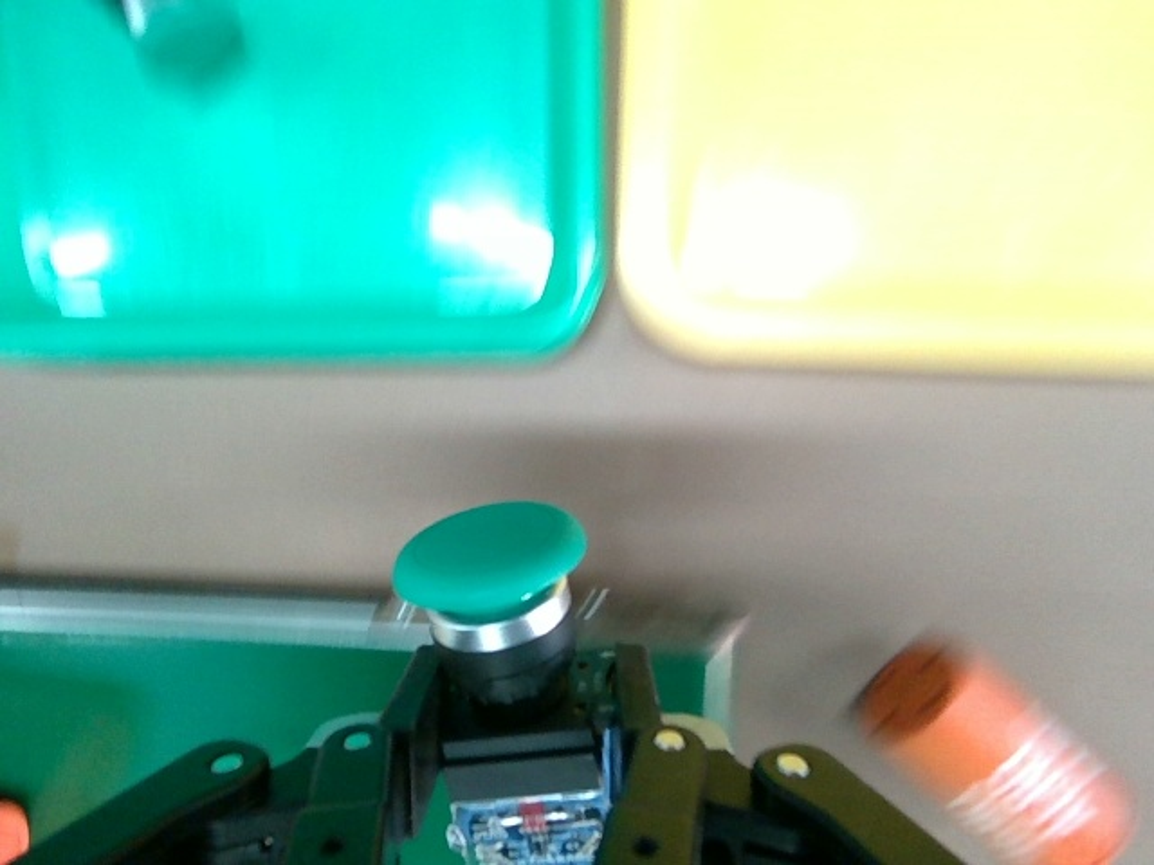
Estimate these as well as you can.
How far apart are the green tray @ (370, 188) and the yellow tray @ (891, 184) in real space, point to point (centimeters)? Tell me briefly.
Somewhere around 20 centimetres.
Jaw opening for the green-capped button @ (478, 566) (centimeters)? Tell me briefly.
4 centimetres wide.
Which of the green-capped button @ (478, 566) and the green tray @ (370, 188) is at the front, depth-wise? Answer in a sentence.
I'd say the green-capped button.
